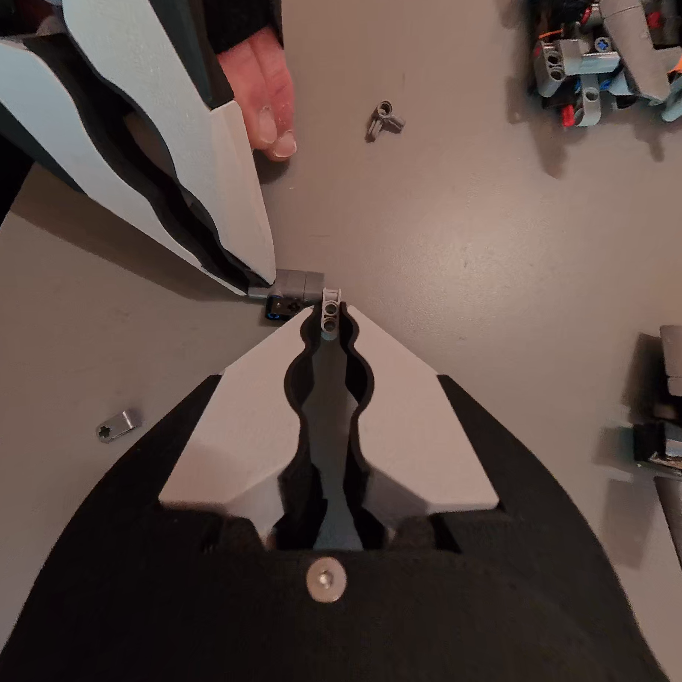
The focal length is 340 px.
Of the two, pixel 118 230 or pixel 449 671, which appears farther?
pixel 118 230

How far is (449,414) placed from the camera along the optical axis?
0.273ft

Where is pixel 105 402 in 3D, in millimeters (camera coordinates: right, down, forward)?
(-103, 27, 147)

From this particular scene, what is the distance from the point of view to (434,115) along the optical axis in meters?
0.166

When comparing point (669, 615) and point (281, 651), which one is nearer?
point (281, 651)

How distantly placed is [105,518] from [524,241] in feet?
0.598

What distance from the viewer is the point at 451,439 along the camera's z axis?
77 mm

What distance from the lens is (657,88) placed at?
0.435 feet

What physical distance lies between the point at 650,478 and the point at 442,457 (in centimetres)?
15.1

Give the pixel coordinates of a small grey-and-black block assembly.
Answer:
(297, 287)

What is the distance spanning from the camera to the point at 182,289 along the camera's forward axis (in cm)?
15.3

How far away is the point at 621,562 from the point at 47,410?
0.853 feet

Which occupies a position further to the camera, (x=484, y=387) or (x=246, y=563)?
(x=484, y=387)

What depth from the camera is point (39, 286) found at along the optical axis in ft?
0.488

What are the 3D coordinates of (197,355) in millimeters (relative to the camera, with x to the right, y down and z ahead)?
(-64, 6, 151)

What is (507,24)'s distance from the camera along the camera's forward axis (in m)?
0.171

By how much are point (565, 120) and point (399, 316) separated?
120 millimetres

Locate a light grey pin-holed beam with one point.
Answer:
[330, 307]

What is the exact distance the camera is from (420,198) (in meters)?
0.163
